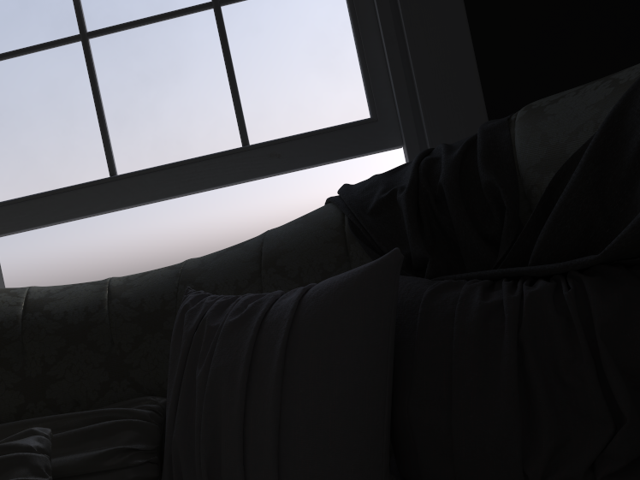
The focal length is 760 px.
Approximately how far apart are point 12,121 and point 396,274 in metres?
1.58

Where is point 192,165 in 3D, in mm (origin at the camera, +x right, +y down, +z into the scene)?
(-393, -228, 2327)

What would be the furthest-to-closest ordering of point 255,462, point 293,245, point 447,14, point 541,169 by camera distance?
point 447,14 → point 293,245 → point 541,169 → point 255,462

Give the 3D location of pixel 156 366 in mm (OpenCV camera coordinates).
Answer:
(-364, 282, 1660)

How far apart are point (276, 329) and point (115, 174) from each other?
122cm

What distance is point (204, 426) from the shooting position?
4.34ft

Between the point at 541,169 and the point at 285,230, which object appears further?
the point at 285,230

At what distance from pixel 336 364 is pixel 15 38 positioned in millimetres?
1715

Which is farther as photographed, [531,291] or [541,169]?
[541,169]

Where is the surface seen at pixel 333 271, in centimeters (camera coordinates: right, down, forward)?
(3, 7, 165)

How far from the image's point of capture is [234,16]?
2360mm

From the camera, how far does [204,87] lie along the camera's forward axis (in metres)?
2.36

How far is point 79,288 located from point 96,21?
3.19ft

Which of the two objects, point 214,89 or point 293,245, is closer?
point 293,245

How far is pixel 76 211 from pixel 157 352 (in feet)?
2.78

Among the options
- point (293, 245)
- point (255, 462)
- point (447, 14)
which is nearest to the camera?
point (255, 462)

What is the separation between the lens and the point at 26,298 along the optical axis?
1.82 metres

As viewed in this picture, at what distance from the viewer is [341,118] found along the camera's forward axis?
2.34 metres

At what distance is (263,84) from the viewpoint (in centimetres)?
235

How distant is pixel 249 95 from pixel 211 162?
24 cm

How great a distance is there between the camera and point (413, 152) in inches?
88.4

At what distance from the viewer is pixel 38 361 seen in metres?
1.69

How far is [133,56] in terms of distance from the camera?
93.3 inches
